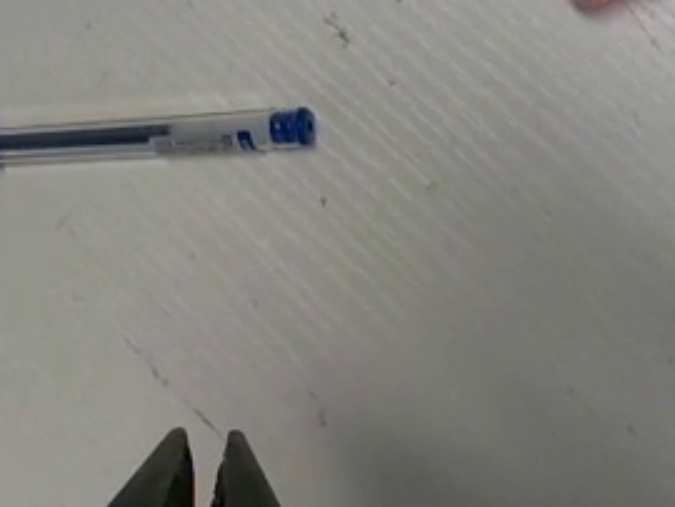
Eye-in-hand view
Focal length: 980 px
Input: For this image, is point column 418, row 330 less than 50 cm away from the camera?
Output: yep
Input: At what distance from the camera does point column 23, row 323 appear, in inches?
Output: 10.0 in
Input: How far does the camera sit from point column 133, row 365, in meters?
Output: 0.245 m
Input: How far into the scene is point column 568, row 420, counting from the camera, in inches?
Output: 8.4 in
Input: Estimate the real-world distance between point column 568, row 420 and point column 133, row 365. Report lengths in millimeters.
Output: 106 mm
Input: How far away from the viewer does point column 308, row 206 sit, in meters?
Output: 0.224 m
